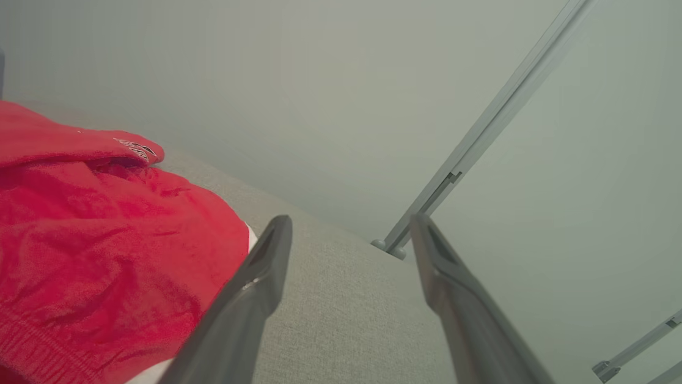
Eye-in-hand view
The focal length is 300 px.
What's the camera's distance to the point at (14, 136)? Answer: Its depth is about 17.6 centimeters.
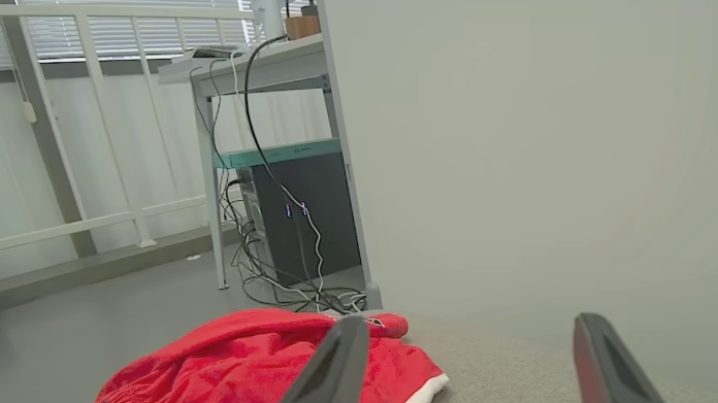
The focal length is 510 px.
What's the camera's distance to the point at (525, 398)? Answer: Its depth is about 38.8 centimeters.
